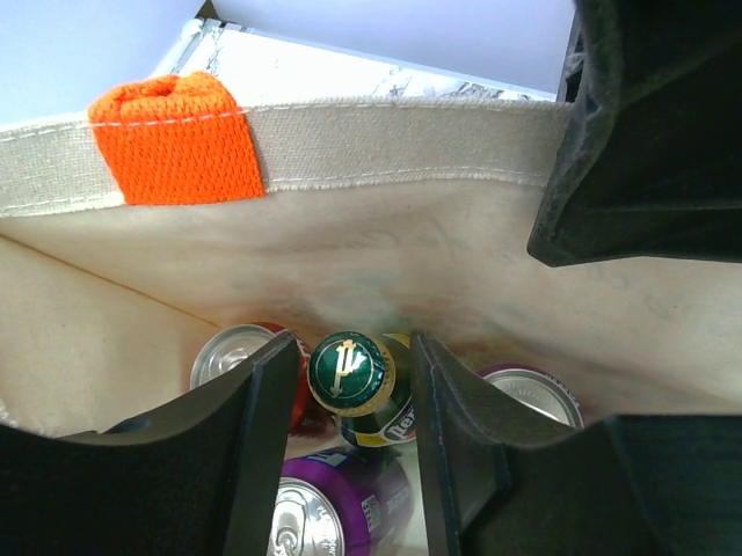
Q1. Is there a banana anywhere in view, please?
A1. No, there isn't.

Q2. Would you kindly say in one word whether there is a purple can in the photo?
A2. Yes

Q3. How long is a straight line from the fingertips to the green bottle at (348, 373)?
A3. approximately 1.1 centimetres

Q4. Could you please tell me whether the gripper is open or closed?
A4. The gripper is open.

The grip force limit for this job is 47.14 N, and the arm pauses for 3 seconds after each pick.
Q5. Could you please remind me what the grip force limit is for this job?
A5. 47.14 N

